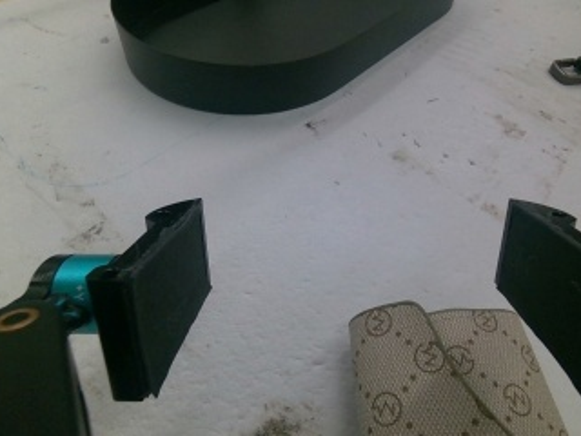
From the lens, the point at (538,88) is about 10 in away.
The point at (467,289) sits 6 in from the camera.
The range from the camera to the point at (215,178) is 7 in.
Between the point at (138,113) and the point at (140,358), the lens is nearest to the point at (140,358).
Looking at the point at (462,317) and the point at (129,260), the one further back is the point at (462,317).
